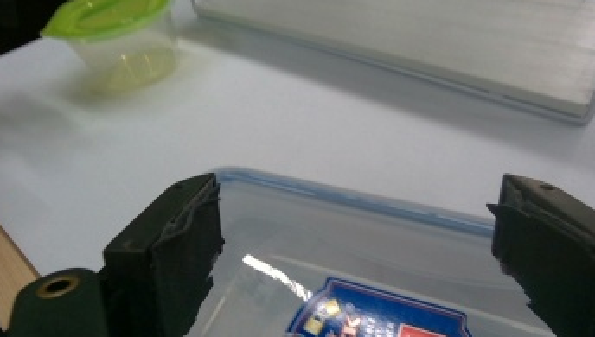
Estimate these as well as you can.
Between the surface at column 116, row 87 and the box lid seen at column 348, row 253, the lens is nearest to the box lid seen at column 348, row 253.
A string stretched from the box lid seen at column 348, row 253 to the surface at column 113, row 64 would measure 11.9 inches.
Seen from the camera, of the surface at column 184, row 68 and the surface at column 106, row 284 the further one is the surface at column 184, row 68.
The camera's distance to the surface at column 113, row 64 comes out to 14.7 inches.
The surface at column 191, row 69 appears at a camera distance of 14.1 inches.
Looking through the camera, the surface at column 61, row 125 is about 13.0 inches away.
The camera sees the surface at column 9, row 216 at a depth of 10.5 inches.
The estimated distance from the surface at column 61, row 125 to the surface at column 9, row 216 is 3.7 inches.
